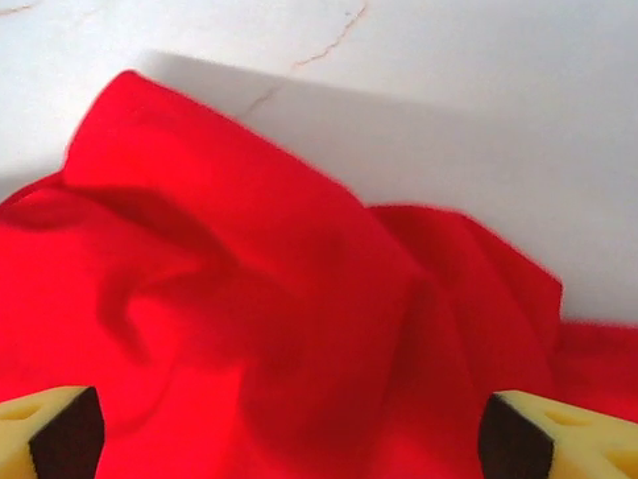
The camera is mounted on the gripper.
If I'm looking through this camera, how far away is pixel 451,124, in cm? about 16.9 centimetres
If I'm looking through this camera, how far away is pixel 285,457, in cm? about 11.5 centimetres
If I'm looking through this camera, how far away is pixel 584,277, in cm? about 15.6 centimetres
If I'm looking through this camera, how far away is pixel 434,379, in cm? about 11.3 centimetres
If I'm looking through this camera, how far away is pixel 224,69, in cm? about 19.0 centimetres
